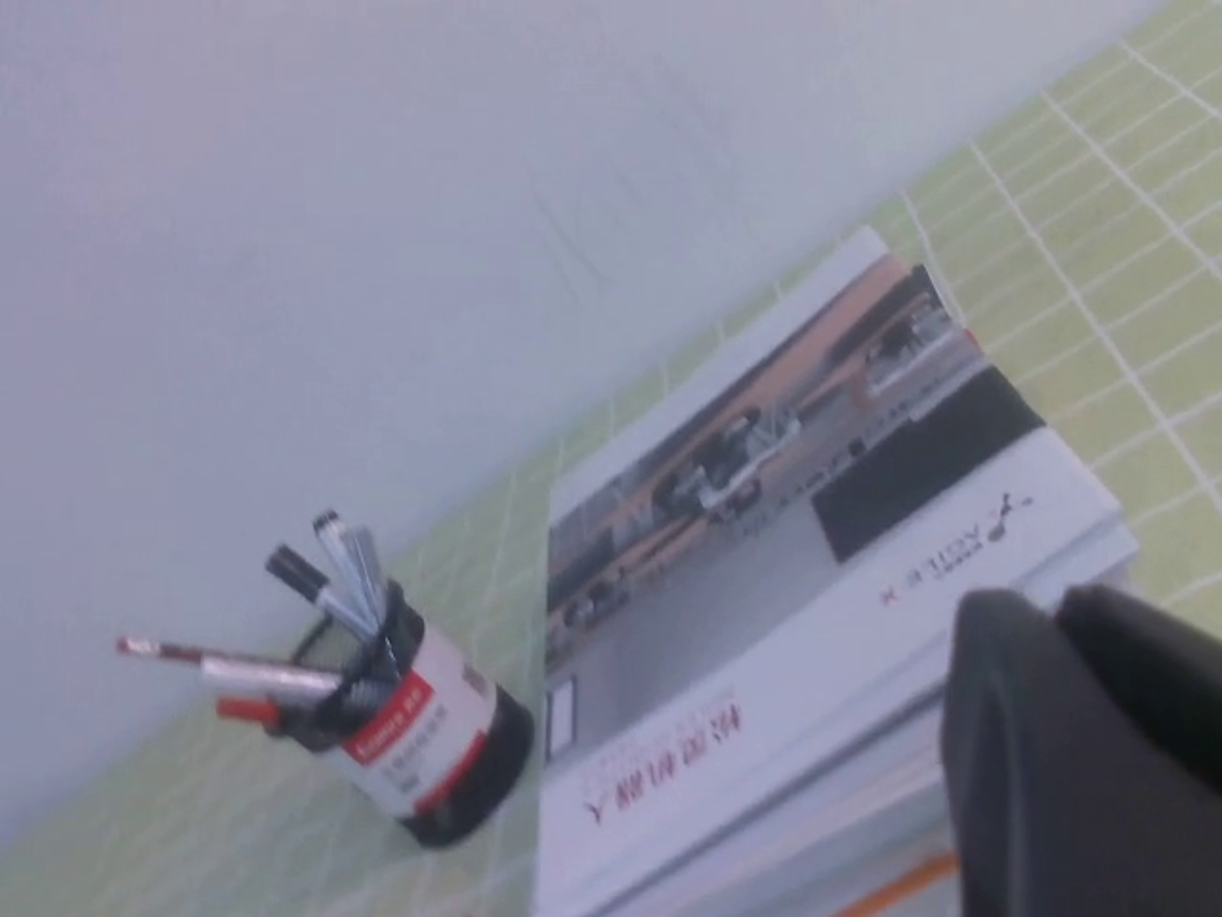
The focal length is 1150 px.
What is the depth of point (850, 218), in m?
0.754
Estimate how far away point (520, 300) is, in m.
0.793
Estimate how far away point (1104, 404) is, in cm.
45.4
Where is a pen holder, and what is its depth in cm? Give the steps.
Pixel: (426, 734)
Edge pixels: (308, 635), (491, 812)
Size in the image = √((491 - 308)² + (812 - 635)²) = 255 px
Real size ≈ 12.9 cm
Depth = focal length × real size / size in the image = 1150 × 12.9 / 255 = 58.2 cm
